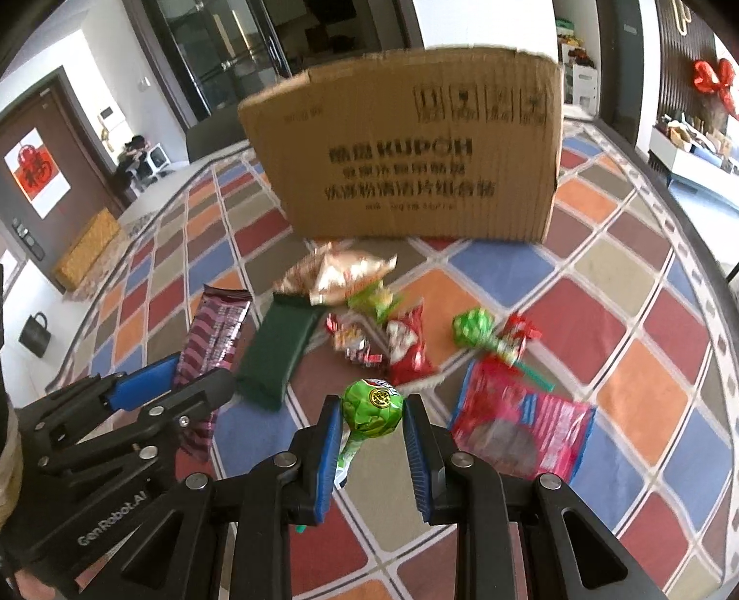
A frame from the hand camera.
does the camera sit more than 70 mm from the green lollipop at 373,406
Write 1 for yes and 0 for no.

1

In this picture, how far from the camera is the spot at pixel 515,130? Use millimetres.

149 mm, roughly.

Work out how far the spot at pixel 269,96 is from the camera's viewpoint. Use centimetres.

Somewhere near 16.9 cm.

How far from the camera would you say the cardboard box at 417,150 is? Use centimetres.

18.4 cm or so.

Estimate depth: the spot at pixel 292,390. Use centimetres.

It's about 19.5 cm away.

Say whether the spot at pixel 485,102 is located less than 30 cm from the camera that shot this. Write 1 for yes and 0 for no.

1

